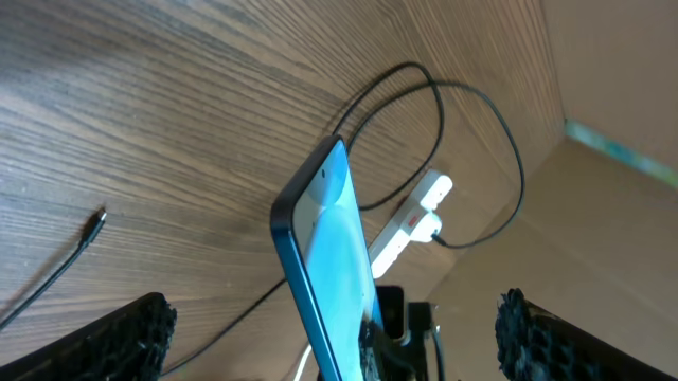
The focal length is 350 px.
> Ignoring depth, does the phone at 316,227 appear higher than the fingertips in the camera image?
Yes.
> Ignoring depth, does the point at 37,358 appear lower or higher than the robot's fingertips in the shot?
The point at 37,358 is lower in the shot.
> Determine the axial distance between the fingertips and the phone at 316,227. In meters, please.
Something like 0.034 m.
